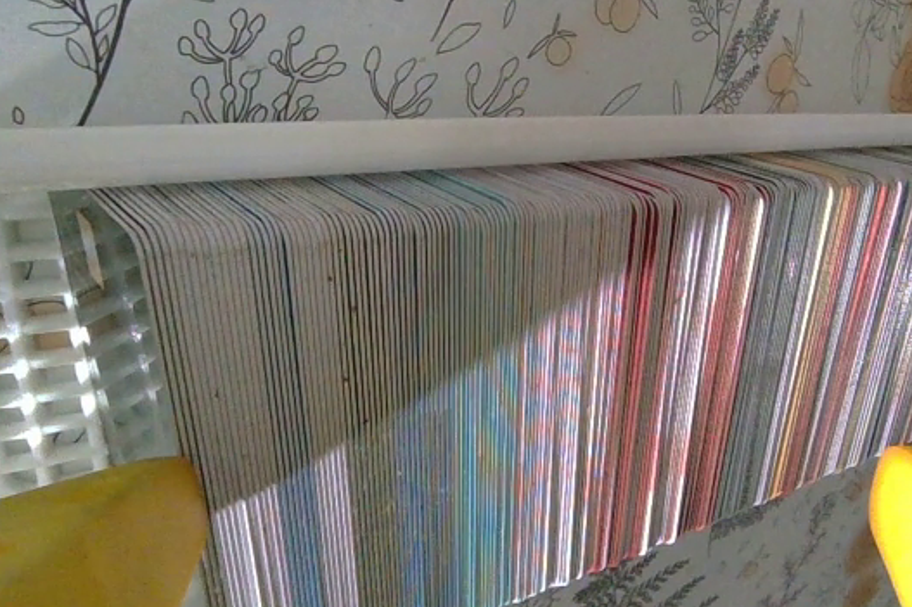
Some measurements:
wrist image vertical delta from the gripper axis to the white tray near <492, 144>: Up: 37 millimeters.
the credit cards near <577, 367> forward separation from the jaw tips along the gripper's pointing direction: 27 millimeters.
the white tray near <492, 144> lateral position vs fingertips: Left: 7 millimeters.
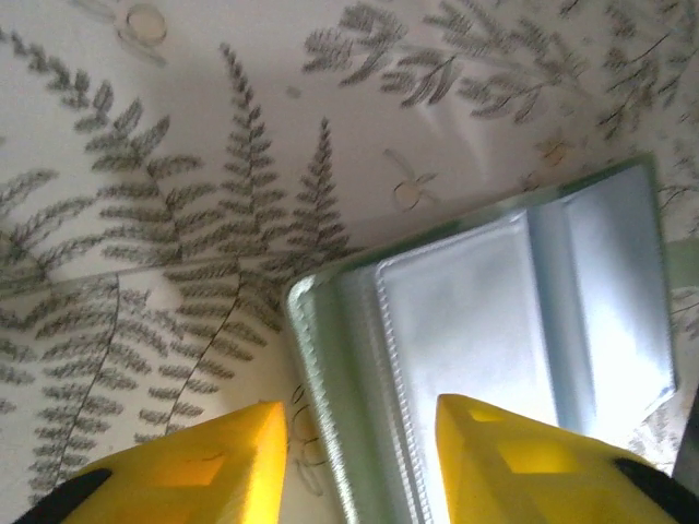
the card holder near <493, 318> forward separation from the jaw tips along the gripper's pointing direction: 40 millimeters.
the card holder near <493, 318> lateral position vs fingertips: Right: 41 millimeters.
